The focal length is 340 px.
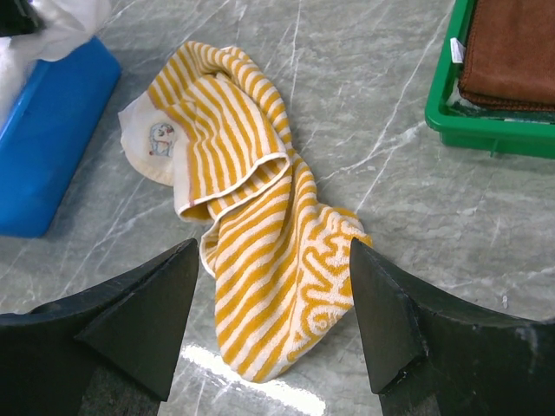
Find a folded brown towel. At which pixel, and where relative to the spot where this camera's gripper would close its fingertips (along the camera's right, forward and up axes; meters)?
[512, 52], offset (0.212, 0.156, 0.158)

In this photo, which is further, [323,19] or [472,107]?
[323,19]

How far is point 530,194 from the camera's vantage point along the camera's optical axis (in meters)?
0.308

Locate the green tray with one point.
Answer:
(450, 113)

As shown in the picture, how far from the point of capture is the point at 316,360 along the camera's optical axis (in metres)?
0.328

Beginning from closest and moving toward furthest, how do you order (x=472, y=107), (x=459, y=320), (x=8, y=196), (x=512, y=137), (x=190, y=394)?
1. (x=459, y=320)
2. (x=512, y=137)
3. (x=472, y=107)
4. (x=190, y=394)
5. (x=8, y=196)

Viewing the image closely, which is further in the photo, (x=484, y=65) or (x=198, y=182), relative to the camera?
(x=198, y=182)

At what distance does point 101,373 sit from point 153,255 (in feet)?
1.300

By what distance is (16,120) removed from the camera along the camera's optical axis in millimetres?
446

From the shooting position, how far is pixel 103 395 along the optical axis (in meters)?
0.075

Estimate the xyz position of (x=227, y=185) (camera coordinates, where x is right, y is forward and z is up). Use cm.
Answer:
(-6.3, 38.1, 2.4)

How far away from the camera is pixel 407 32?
1.360 ft

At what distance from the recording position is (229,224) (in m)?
0.356

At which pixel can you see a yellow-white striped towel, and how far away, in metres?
[251,225], 0.341 metres

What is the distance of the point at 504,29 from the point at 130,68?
0.563 metres

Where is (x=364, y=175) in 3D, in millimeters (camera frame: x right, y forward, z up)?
(88, 373, 34)

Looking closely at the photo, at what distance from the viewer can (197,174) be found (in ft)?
1.352

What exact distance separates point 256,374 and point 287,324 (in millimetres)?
54

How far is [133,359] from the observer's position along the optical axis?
0.087 meters

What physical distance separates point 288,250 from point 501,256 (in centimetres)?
19.4
